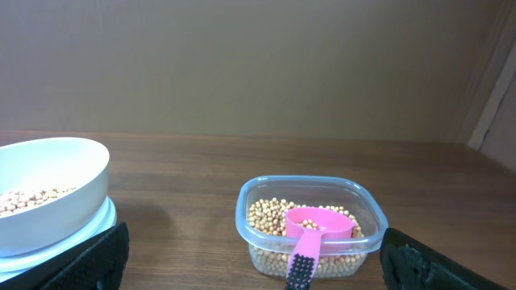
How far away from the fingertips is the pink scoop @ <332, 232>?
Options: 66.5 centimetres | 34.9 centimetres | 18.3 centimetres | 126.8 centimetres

18.3 centimetres

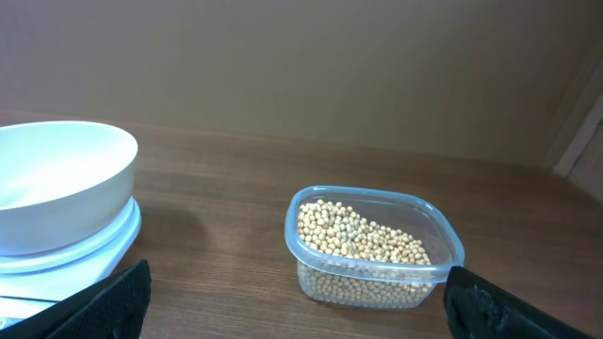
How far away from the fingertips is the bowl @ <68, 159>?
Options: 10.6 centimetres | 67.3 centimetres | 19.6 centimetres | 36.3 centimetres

36.3 centimetres

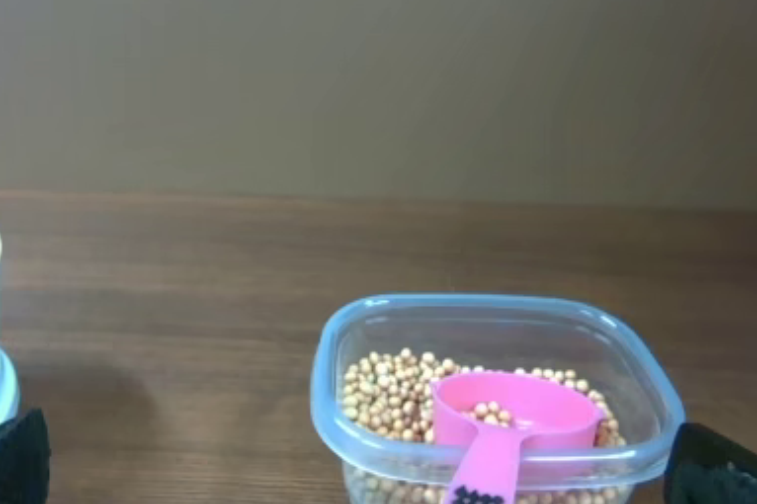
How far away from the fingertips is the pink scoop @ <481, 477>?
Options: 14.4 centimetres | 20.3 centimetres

14.4 centimetres

